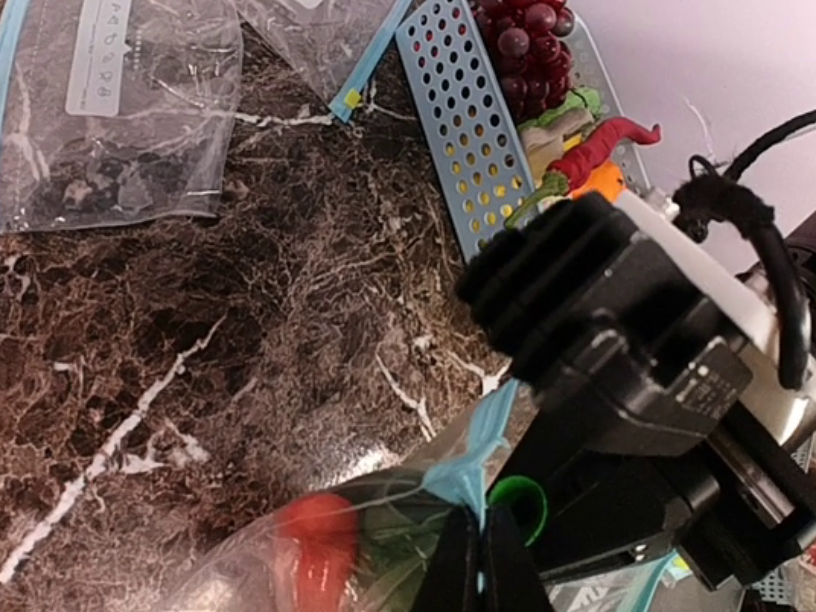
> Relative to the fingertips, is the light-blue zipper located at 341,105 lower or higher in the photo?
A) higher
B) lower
A) higher
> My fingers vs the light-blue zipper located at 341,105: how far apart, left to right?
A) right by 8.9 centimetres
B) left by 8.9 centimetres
B) left by 8.9 centimetres
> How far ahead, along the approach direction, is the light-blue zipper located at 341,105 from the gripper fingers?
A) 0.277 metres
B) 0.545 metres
A) 0.277 metres
